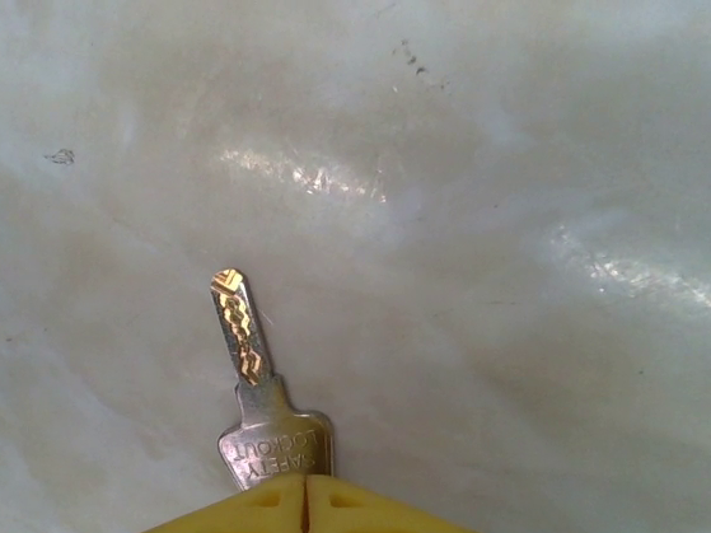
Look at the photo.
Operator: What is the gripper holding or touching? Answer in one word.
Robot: Key
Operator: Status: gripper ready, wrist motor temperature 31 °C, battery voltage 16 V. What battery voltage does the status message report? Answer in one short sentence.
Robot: The battery voltage is 16 V.
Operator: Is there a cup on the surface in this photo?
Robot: No, there is no cup in view.
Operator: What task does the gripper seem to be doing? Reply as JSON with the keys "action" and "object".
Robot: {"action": "grasping", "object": "key"}
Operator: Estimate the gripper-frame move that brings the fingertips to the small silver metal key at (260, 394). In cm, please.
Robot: 0.9 cm left, 1.3 cm up, 1.5 cm forward.
